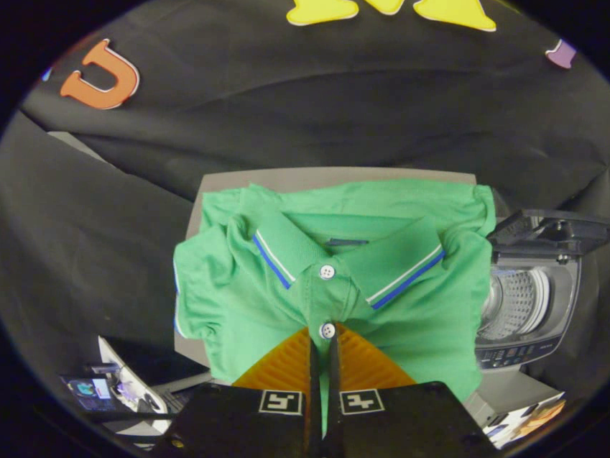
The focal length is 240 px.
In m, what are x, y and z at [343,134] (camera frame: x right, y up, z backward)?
(0.114, 0.337, -0.671)

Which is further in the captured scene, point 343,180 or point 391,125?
point 391,125

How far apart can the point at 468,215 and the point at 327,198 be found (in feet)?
0.41

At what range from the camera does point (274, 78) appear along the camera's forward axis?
433mm

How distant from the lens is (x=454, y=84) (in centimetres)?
37.1

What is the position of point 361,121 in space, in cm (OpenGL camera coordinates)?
(15.3, 35.7, -60.1)

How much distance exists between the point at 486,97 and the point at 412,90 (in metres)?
0.21

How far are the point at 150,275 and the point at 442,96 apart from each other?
121.1cm

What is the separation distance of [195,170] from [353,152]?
637 millimetres

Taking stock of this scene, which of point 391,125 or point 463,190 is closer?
point 463,190

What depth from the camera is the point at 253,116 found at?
583mm

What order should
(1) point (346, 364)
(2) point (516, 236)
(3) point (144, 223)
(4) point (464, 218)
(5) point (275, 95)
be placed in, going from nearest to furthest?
(1) point (346, 364), (4) point (464, 218), (2) point (516, 236), (5) point (275, 95), (3) point (144, 223)

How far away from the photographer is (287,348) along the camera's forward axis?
11.1 cm

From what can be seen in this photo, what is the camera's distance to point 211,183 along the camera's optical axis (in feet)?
1.25

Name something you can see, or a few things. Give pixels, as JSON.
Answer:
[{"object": "small grey top-loading washing machine", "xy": [525, 313]}]

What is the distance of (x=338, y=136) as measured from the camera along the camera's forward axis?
27.04 inches

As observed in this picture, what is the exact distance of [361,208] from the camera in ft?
0.64

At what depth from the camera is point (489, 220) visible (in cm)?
15.3
